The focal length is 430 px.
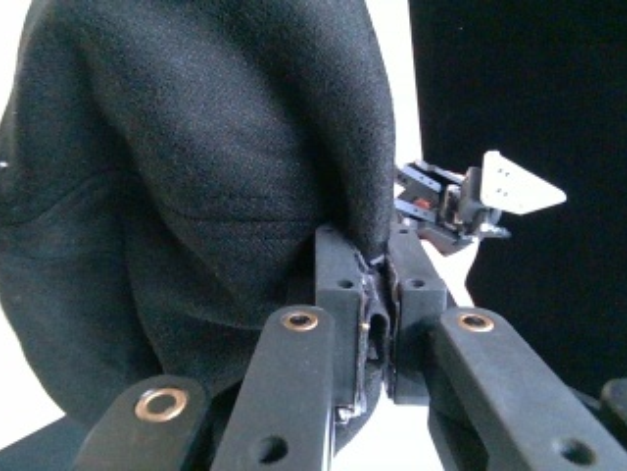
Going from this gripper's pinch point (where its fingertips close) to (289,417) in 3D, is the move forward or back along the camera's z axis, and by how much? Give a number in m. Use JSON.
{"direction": "back", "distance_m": 0.060}

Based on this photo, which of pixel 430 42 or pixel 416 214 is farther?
pixel 430 42

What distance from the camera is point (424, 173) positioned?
1.338 feet

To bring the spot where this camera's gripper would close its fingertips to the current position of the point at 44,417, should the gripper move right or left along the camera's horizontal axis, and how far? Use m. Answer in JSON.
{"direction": "left", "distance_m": 0.179}

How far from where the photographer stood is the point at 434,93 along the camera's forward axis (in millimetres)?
1422

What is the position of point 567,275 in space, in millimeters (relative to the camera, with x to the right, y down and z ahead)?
(774, 123, 1269)

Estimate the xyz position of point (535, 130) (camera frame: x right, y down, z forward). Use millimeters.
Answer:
(660, -311, 1238)

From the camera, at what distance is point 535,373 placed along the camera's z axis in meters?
0.060

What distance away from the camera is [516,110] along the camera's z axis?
126.1 centimetres

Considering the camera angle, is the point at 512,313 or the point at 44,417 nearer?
the point at 44,417

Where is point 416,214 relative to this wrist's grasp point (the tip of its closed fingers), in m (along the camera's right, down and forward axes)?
(0.079, -0.026, 0.265)

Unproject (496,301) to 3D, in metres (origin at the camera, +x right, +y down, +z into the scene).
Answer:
(0.629, 0.225, 1.438)

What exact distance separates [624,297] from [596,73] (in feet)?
2.063

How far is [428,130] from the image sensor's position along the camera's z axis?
1464 millimetres

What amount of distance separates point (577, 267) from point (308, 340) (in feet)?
4.655

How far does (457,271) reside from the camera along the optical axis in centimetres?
43.4

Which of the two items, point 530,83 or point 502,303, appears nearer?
point 530,83

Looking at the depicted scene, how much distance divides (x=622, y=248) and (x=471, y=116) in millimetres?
582

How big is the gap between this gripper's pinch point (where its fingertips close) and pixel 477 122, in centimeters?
138.3

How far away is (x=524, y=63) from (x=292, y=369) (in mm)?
1416

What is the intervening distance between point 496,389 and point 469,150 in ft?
4.722

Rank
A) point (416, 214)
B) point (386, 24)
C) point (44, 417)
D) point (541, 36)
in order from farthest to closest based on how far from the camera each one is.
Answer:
point (541, 36)
point (386, 24)
point (416, 214)
point (44, 417)

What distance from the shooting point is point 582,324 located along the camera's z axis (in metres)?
1.276

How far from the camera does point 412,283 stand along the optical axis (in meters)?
0.085

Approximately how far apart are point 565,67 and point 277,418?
4.599ft

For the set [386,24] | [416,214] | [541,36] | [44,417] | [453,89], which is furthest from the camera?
[453,89]

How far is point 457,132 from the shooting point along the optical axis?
1393mm
